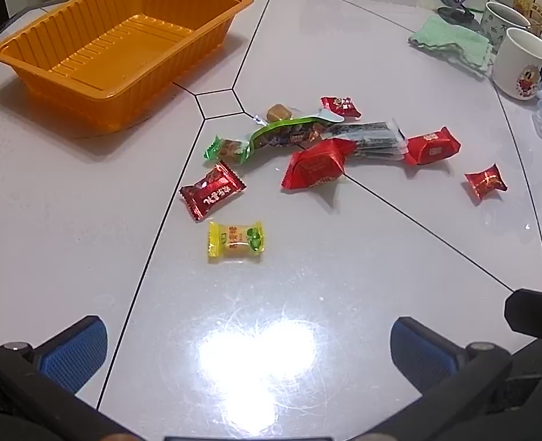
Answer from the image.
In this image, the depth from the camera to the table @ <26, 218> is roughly 14.1in.
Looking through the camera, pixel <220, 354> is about 12.2in away.
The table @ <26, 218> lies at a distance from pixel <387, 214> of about 13.3in.
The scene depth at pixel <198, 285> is 13.4in.
